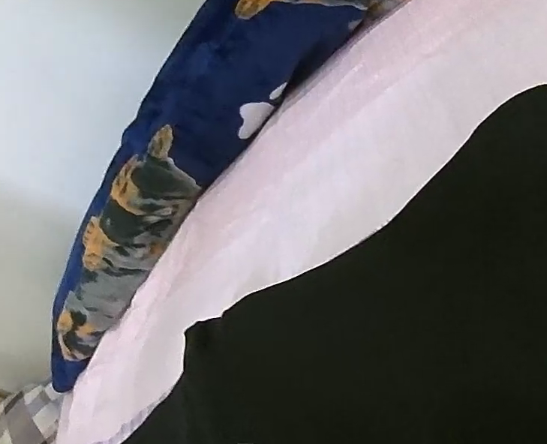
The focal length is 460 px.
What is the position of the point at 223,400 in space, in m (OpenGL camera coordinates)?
(-0.032, -0.105, -0.261)

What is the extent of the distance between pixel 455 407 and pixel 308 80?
1.206 ft

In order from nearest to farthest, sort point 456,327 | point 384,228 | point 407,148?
point 456,327
point 384,228
point 407,148

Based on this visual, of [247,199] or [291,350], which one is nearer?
[291,350]

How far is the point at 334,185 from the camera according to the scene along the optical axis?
1.034 ft

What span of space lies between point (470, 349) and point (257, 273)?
20.7 centimetres

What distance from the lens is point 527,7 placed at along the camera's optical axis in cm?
24.5

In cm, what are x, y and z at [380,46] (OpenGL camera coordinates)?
(8.3, 15.3, -37.0)

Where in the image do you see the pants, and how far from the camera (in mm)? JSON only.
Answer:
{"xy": [503, 316], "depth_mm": 152}

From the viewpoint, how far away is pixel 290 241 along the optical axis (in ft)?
1.076

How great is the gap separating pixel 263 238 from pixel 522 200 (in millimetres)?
225

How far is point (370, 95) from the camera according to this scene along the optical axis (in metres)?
0.341

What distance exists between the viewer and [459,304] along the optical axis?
0.172 meters

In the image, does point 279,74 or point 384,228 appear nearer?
point 384,228

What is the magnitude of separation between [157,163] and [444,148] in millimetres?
327

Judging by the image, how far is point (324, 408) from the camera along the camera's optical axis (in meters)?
0.202

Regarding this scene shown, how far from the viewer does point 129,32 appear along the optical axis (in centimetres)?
53.2

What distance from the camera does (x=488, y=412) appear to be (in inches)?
5.45
